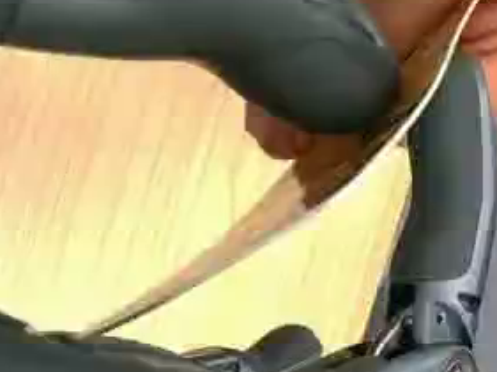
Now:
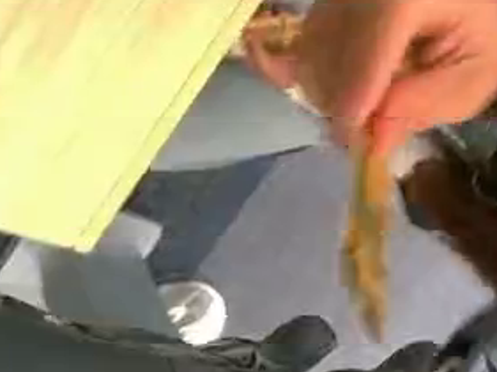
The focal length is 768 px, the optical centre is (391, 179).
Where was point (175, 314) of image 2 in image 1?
out of view
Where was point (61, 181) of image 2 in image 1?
[326, 275]
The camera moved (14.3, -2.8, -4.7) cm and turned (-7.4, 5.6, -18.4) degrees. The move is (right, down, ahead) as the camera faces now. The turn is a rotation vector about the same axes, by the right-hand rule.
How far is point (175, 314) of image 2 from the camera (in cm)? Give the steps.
Same point in image 1: out of view, so can't triangulate
Estimated depth: about 195.4 cm
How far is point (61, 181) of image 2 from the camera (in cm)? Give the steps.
Same point in image 1: (326, 275)
Lens distortion: small
Corrected for the turn = (326, 275) rotated by (7.4, -5.6, 18.4) degrees = (240, 140)
Shift in x = 240 - 61 = 179 px
Pixels from centre = 240 - 391 = -151 px
Depth = (focal length * move right - pixels from centre * move ahead) / shift = (768 * 14.3 - (-151) * (-4.7)) / 179 = (10982.4 - 709.7) / 179 = 10272.7 / 179 = 57.4 cm
